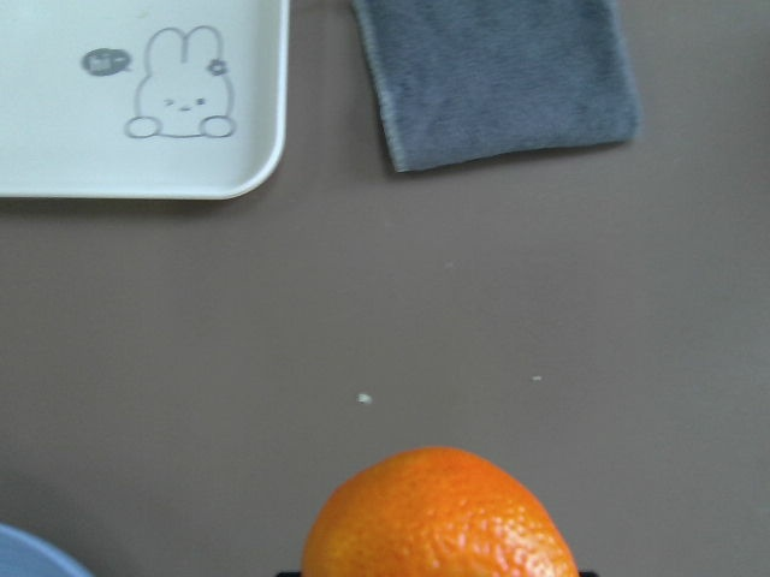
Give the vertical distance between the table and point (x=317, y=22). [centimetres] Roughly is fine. 0
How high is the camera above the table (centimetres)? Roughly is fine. 28
